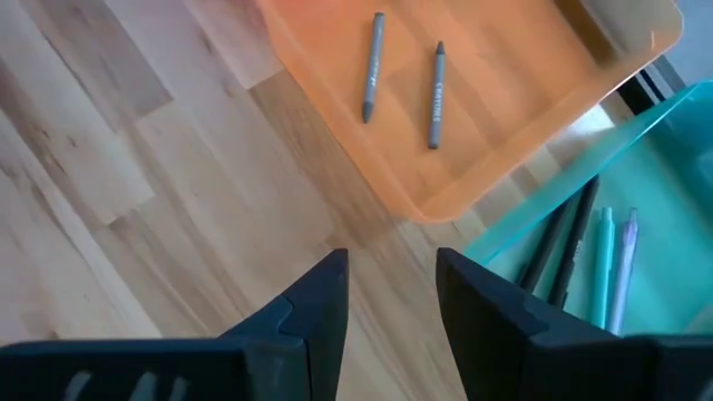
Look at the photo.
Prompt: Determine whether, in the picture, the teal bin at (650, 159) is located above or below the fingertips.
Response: The teal bin at (650, 159) appears above the fingertips in the picture.

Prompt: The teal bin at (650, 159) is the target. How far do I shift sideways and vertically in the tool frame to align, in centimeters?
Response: To center the teal bin at (650, 159) on the tool axis, the gripper moves 24.5 centimeters to the right and 2.2 centimeters down.

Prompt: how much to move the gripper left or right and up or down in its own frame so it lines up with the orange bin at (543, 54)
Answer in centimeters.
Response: You'd move 14.6 centimeters to the right and 6.6 centimeters up.

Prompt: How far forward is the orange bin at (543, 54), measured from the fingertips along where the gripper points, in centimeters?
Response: Looks like 24.3 centimeters.

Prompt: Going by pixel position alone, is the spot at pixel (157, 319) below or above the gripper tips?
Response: The spot at pixel (157, 319) appears below the gripper tips in the picture.

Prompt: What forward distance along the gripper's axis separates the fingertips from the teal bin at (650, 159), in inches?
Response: 8.5 inches in the pointing direction.

